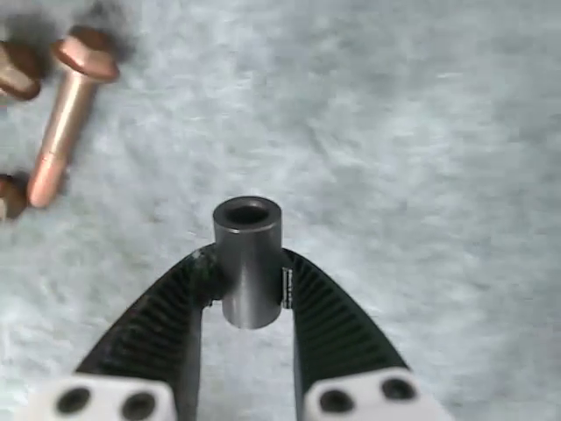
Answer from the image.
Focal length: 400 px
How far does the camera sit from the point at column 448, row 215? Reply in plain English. Looking through the camera, the point at column 448, row 215 is about 6.7 in away.
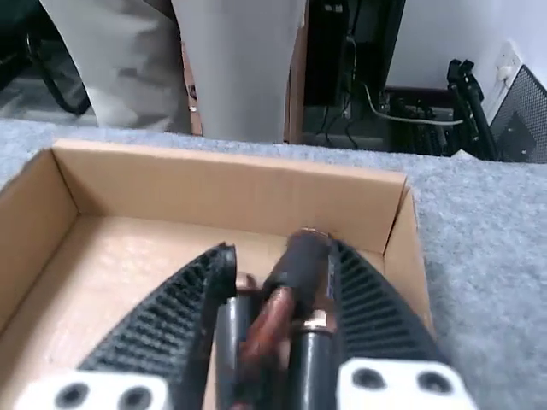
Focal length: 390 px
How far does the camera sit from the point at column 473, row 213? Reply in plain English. Looking through the camera, the point at column 473, row 213 is about 7.5 in away.
